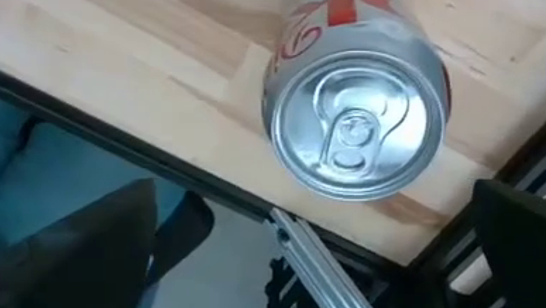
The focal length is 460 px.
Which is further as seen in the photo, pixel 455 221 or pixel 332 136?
pixel 455 221

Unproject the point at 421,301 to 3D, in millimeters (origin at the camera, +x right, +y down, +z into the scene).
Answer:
(98, 96, 304)

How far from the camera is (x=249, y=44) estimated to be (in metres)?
0.266

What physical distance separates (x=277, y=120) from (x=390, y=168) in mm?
42

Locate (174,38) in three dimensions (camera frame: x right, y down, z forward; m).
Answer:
(-0.058, -0.069, 0.269)

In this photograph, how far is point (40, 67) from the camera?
29.1cm

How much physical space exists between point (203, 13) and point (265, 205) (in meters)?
0.139

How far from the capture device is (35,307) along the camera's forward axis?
6.4 cm

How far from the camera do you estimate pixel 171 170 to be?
319mm

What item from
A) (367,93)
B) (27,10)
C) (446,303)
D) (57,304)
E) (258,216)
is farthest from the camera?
(258,216)

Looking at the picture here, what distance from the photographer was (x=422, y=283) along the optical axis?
12.50 inches

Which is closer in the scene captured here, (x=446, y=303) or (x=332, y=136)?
(x=332, y=136)

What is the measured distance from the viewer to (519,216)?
89 mm

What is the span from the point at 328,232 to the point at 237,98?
0.119m

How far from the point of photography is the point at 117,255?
8.7 centimetres

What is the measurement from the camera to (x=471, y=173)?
295 mm

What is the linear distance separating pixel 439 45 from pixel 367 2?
11.3 cm
